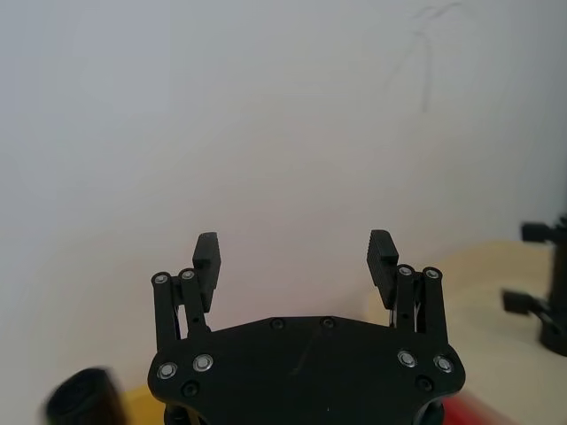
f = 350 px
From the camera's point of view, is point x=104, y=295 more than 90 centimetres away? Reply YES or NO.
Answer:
NO.
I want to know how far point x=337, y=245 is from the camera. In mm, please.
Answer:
495 millimetres.
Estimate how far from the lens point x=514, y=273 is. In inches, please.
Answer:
23.2 inches.
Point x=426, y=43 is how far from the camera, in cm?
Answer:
47.0 centimetres.
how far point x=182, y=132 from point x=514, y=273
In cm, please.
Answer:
57.5 centimetres.
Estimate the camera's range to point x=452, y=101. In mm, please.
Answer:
513 millimetres.
